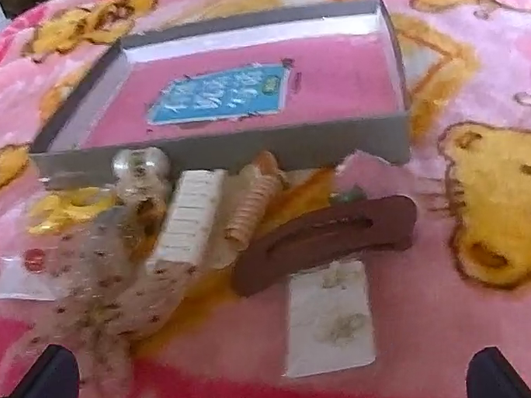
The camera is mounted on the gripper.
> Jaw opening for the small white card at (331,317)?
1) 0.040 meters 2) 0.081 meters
1
